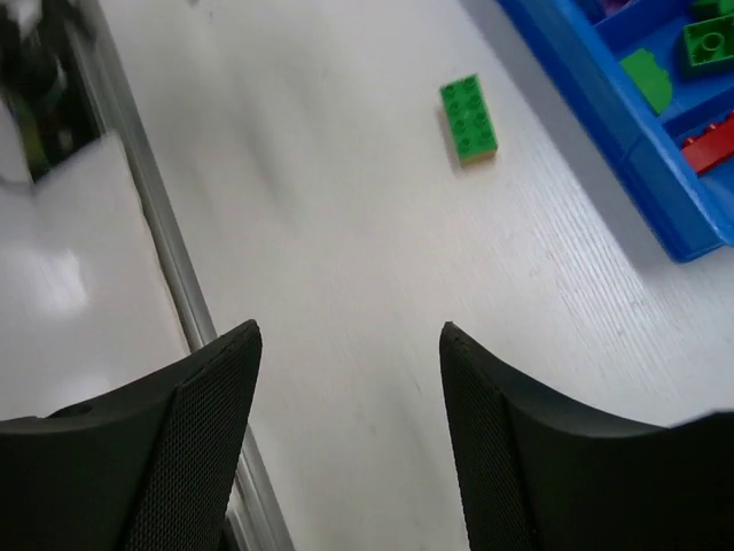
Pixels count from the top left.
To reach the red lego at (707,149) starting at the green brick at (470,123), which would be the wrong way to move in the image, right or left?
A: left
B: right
A: left
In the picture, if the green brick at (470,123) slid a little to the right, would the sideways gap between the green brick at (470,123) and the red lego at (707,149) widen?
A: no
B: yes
A: no
